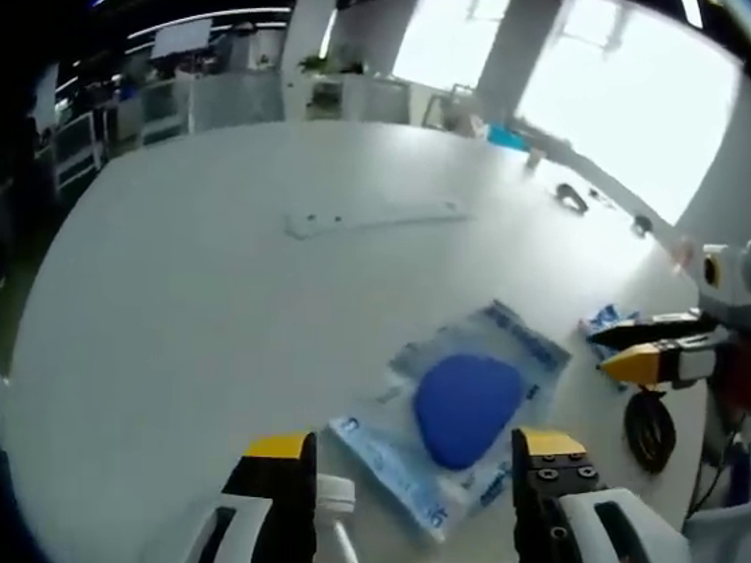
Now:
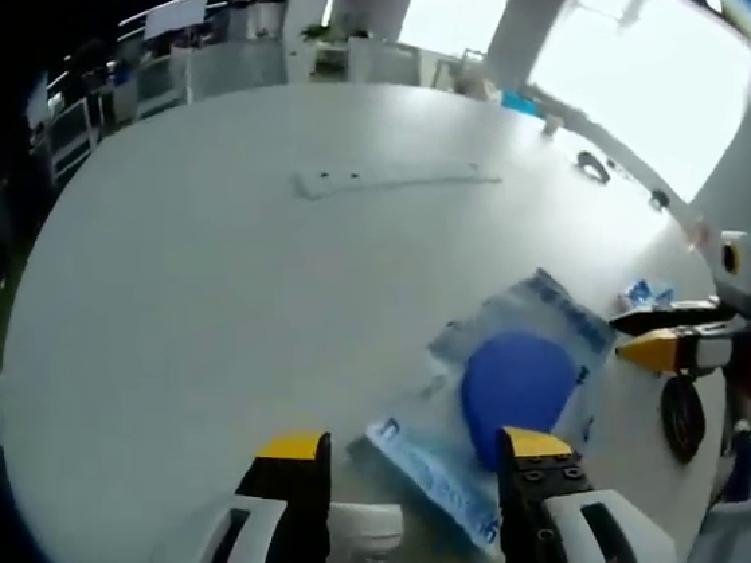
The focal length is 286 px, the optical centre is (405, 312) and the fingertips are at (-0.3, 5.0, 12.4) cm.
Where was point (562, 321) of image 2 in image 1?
[516, 345]
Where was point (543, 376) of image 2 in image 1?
[491, 392]
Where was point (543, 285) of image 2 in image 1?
[498, 313]
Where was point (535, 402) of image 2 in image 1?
[482, 413]
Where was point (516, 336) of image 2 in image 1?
[467, 357]
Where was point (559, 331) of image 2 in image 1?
[513, 353]
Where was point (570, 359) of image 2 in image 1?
[521, 377]
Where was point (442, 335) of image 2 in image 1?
[401, 354]
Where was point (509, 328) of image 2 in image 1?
[462, 350]
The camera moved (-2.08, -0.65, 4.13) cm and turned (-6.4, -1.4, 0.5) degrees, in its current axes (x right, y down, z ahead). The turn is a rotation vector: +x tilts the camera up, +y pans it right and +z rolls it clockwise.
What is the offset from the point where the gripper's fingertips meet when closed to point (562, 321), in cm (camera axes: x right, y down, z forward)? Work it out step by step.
Match in image 1: (516, 345)
Lens distortion: too large to triangulate
Estimated depth ≈ 21.9 cm
Right of the camera ≈ 13.5 cm
Down from the camera ≈ 0.8 cm
From the fingertips = (right, down, depth) - fingertips = (13.5, 0.8, 21.9) - (-0.3, 5.0, 12.4) = (13.8, -4.2, 9.5) cm
Between the fingers? no
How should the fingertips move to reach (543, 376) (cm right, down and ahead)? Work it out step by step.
Match in image 1: (491, 392)
Lens distortion: too large to triangulate
Estimated depth ≈ 18.2 cm
Right of the camera ≈ 9.8 cm
Down from the camera ≈ 4.5 cm
From the fingertips = (right, down, depth) - fingertips = (9.8, 4.5, 18.2) - (-0.3, 5.0, 12.4) = (10.1, -0.5, 5.8) cm
Between the fingers? no
